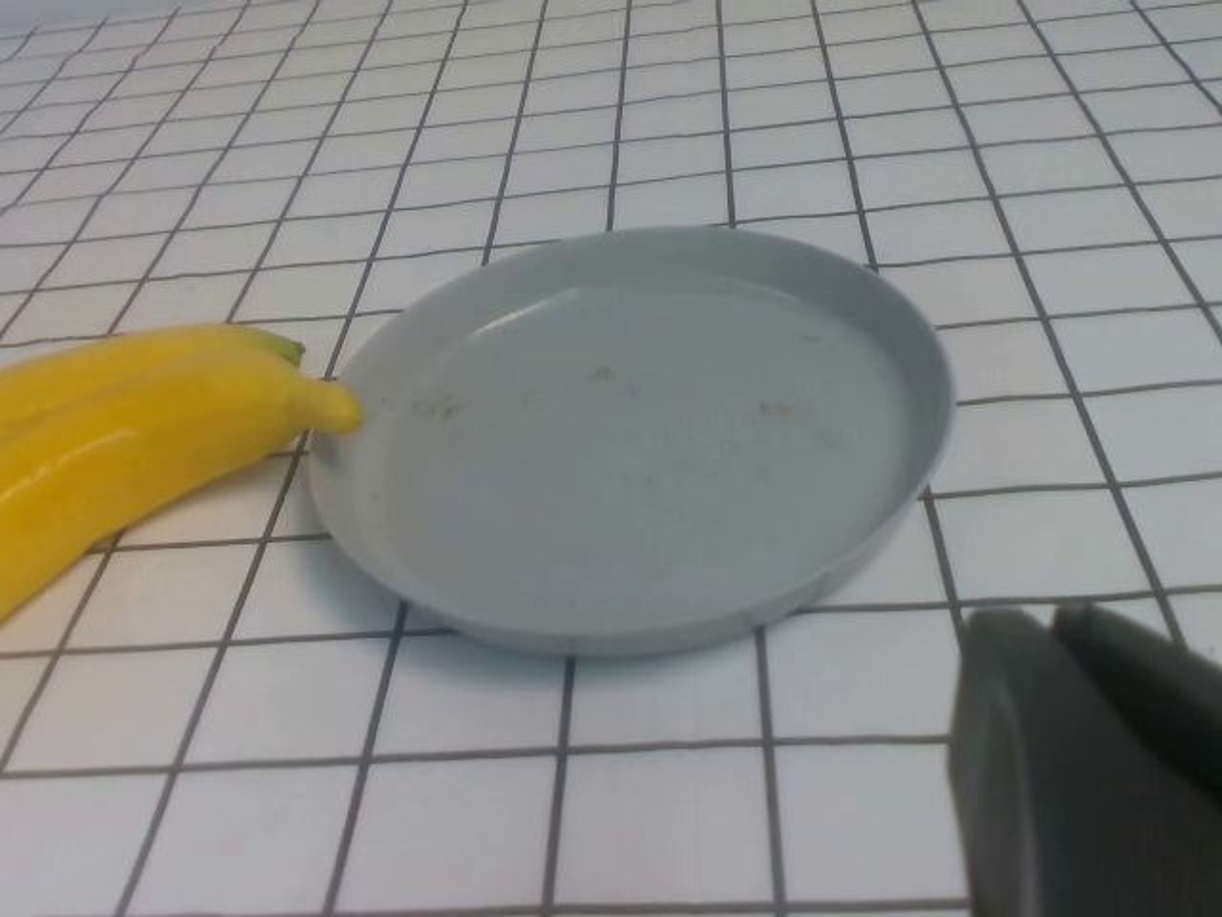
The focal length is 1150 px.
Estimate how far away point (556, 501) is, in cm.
34.1
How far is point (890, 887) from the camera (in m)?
0.24
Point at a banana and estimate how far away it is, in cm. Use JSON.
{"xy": [134, 449], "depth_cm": 34.3}
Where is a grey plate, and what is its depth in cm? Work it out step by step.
Position in the image: (631, 430)
Opposite edges: (314, 492), (952, 394)
Apparent size = √((952 − 314)² + (492 − 394)²) = 645 px
Actual size ≈ 18.6 cm
Depth = focal length × actual size ÷ apparent size = 1150 × 18.6 ÷ 645 = 33.2 cm
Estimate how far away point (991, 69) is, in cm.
51.7
